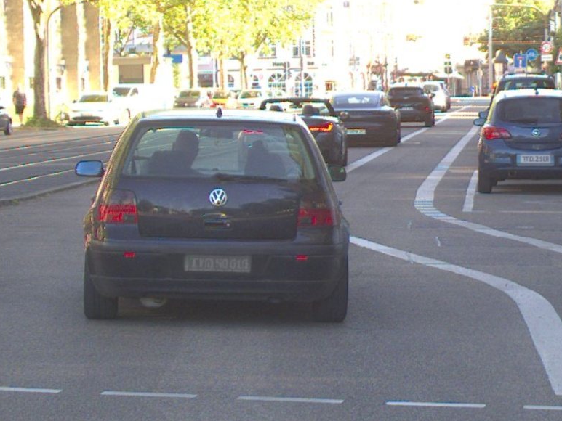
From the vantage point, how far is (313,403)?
1235 centimetres

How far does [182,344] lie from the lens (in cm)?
1499

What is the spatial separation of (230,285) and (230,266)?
0.12 meters

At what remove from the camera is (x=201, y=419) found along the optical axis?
1172 centimetres

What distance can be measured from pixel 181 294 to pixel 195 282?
12cm

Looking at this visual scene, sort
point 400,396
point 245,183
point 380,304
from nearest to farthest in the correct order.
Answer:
point 400,396, point 245,183, point 380,304

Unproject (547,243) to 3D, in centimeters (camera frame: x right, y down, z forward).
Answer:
(268, 33, 2499)

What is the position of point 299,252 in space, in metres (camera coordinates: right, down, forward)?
(0.11, 0.26, 15.20)

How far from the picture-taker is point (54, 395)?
40.8ft

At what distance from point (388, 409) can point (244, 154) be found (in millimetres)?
5599

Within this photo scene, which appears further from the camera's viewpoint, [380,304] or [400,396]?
[380,304]

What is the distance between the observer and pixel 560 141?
3539 centimetres

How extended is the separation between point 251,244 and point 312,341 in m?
0.70

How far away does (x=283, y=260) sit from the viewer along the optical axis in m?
15.2

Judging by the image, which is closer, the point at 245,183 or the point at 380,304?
the point at 245,183

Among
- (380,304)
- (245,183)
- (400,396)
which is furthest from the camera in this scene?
(380,304)

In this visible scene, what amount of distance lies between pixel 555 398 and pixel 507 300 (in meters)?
5.73

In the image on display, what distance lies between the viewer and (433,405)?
1232 cm

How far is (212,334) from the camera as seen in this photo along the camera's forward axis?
1560 cm

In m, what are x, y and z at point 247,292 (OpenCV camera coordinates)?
(-0.20, 0.49, 15.12)

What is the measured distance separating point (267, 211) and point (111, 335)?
1244mm

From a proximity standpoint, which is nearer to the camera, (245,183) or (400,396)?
(400,396)

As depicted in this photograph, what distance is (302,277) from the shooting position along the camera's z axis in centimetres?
1522
